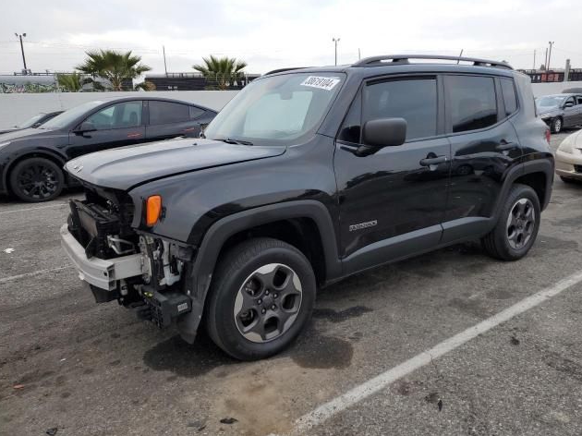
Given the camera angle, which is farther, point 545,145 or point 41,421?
point 545,145

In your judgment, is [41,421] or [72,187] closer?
[41,421]

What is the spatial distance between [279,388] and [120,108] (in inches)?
272

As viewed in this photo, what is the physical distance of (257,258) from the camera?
285 cm

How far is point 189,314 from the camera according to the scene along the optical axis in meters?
2.75

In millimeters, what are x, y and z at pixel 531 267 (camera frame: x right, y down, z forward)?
(2247, 462, 4594)

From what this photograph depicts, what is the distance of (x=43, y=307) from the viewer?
3.94m

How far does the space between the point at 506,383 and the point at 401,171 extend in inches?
60.7

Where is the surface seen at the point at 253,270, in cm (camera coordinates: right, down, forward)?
(-22, 30, 286)

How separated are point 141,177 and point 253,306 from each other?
0.98m

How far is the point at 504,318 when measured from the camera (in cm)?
355

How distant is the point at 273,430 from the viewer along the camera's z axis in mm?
2404

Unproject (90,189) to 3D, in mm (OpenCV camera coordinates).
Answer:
(-1254, -177, 3080)

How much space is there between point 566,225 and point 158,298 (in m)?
5.29

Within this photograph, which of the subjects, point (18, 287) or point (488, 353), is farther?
point (18, 287)

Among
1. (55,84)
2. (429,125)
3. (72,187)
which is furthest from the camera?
(55,84)

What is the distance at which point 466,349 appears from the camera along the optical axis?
312 centimetres

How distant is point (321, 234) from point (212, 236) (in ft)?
2.59

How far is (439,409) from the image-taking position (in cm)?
253

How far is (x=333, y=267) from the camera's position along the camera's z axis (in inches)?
129

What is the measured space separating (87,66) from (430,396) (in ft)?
65.6

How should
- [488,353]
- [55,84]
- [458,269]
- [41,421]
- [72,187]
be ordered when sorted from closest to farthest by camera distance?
[41,421] < [488,353] < [458,269] < [72,187] < [55,84]

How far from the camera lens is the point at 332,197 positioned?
3172 millimetres
